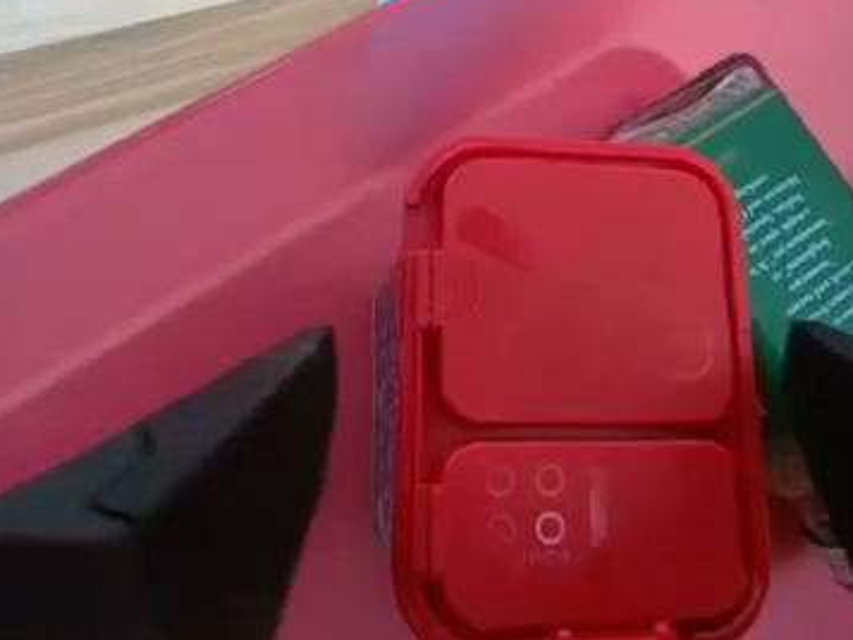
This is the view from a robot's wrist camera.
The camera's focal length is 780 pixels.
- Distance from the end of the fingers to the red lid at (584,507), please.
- 23 millimetres in a straight line.
